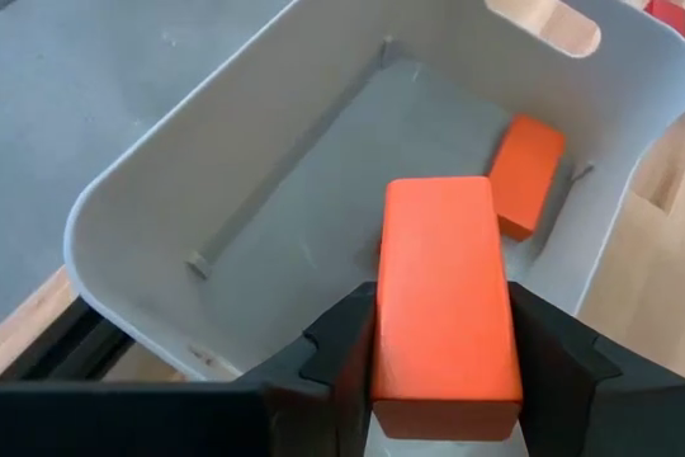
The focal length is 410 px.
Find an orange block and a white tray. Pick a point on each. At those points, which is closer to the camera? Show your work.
Orange block: pixel (445, 298), depth ~ 9.3 cm
White tray: pixel (147, 202), depth ~ 12.2 cm
Compare the depths: 9.3 < 12.2
Closer to the camera: orange block
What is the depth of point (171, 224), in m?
0.138
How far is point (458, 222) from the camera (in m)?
0.106
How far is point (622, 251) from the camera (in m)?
0.213
